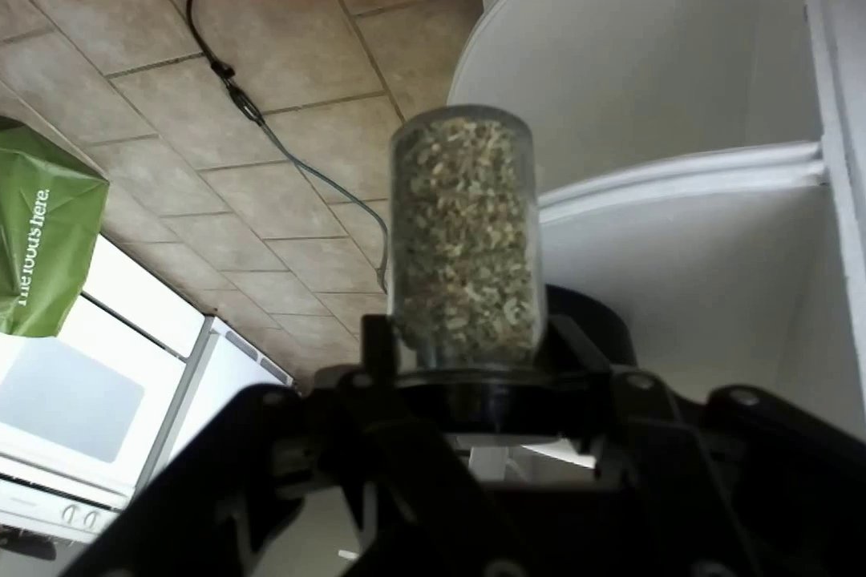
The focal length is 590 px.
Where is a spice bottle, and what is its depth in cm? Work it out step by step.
Pixel: (468, 289)
Endpoints: (391, 238), (537, 236)
Span in the image = sqrt((537 - 391)^2 + (238 - 236)^2) = 146 px
True span ≈ 4.0 cm
Depth = focal length * true span / span in the image = 590 * 4.0 / 146 = 16.2 cm
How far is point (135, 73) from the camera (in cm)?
126.0
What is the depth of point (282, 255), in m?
1.835
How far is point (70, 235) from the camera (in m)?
1.600
